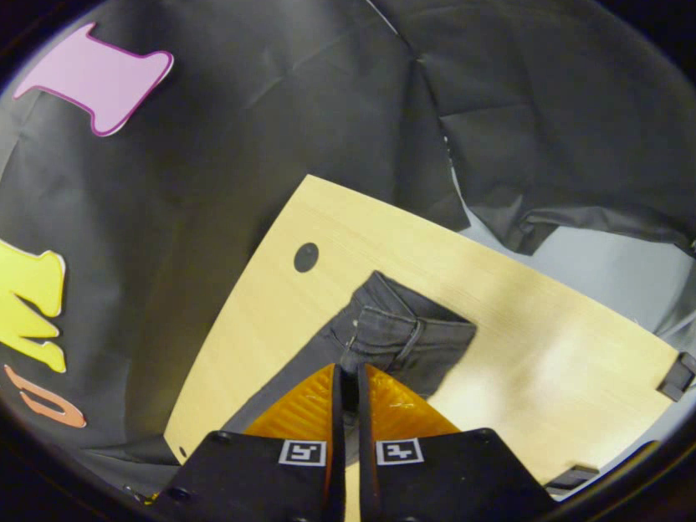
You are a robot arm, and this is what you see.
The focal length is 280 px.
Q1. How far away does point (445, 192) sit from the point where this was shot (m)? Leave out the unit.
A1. 0.825

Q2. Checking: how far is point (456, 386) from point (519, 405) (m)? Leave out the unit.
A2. 0.079

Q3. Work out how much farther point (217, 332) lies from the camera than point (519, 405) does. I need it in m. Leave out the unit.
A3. 0.333

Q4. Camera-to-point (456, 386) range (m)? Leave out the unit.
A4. 0.244

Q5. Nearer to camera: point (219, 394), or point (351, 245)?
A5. point (351, 245)

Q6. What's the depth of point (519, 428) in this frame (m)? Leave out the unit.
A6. 0.182

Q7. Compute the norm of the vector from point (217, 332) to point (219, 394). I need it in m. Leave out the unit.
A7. 0.161

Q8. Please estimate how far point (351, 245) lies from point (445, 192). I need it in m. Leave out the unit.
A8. 0.585

